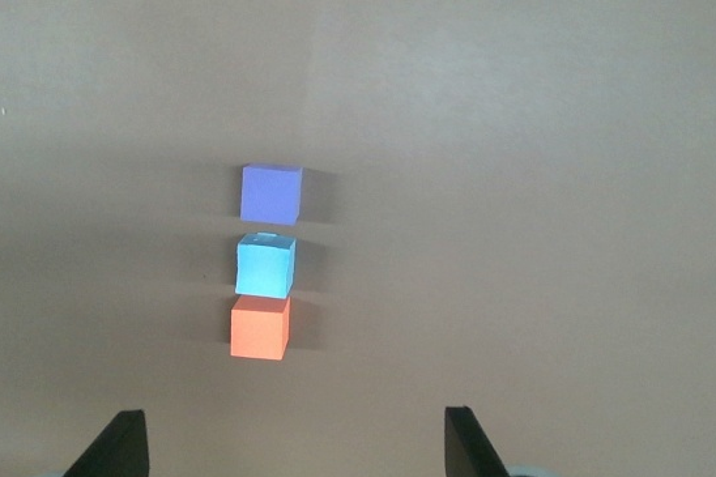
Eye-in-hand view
The z-distance from the camera to the sky-blue block seen at (x=264, y=252) is 57.6 cm.
The left-right offset of the sky-blue block seen at (x=264, y=252) with respect to the end effector is 6.0 cm left.
